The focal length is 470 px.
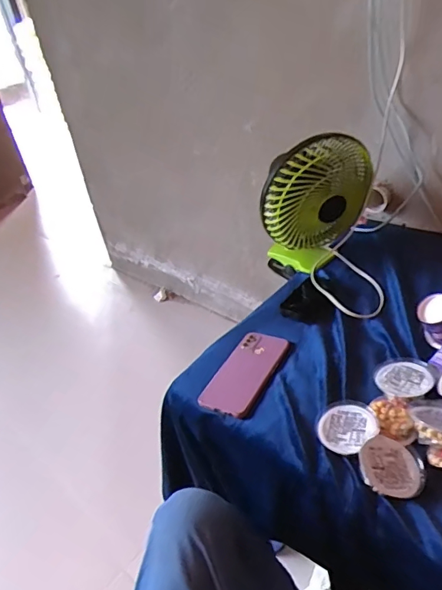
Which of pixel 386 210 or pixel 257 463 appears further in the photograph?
pixel 386 210

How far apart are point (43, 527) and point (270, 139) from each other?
977 mm

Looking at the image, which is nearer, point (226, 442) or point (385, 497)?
point (385, 497)

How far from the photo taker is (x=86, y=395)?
981 millimetres

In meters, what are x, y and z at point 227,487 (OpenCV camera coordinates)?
(0.009, 0.274, 0.674)

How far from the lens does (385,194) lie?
97.1cm

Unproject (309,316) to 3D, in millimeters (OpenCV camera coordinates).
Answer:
(146, 35, 780)

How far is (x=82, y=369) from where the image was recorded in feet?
3.368

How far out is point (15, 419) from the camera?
0.778 meters

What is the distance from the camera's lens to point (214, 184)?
1.402 metres

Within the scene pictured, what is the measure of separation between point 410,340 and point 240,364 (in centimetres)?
25.4

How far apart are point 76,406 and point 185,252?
920mm

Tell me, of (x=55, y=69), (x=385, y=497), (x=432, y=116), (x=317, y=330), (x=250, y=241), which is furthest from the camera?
(x=55, y=69)

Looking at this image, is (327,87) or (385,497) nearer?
(385,497)

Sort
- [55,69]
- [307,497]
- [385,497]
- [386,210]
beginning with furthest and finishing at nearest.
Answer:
[55,69], [386,210], [307,497], [385,497]

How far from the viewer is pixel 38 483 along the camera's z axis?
34.61 inches

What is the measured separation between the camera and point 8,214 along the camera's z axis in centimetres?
265.8

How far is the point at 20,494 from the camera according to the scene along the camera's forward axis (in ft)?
2.829

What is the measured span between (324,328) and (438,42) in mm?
514

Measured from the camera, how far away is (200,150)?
4.359 ft

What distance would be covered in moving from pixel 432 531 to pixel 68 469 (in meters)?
0.684

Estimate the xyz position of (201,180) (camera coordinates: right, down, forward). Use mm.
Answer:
(-56, -337, 1390)

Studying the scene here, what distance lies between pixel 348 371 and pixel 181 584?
0.342 m
